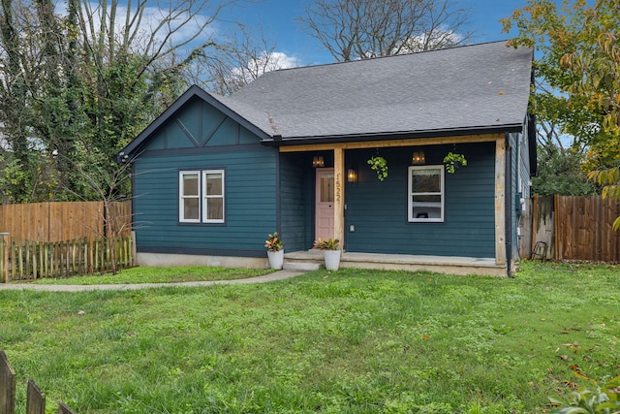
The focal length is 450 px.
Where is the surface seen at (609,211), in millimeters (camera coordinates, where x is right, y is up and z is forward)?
(7463, -121, 11320)

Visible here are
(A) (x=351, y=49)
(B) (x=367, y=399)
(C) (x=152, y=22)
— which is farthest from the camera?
(A) (x=351, y=49)

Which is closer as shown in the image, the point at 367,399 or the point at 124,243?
the point at 367,399

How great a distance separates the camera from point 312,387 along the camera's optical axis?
349 cm

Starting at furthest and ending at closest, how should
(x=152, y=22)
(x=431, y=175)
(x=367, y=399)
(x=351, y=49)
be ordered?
(x=351, y=49) → (x=152, y=22) → (x=431, y=175) → (x=367, y=399)

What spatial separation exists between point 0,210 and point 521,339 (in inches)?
511

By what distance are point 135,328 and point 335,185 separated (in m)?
5.79

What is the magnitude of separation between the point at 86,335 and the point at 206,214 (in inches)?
263

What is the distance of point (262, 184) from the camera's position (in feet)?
35.2

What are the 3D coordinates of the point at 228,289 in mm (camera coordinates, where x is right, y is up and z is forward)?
(-1332, -1340, 7402)

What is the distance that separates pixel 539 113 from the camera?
13.9m

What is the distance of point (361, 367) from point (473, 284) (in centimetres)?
463

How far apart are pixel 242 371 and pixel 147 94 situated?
622 inches

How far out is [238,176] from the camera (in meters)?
11.0

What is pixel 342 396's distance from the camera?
3342 mm

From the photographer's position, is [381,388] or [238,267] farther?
[238,267]

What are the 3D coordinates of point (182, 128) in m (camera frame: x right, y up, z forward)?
(-3.25, 2.00, 11.60)

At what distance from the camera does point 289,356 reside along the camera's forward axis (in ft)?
13.8

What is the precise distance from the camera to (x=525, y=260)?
40.2 feet

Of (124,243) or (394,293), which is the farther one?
(124,243)

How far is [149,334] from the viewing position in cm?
491

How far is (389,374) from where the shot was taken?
145 inches

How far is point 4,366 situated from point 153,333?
3138mm
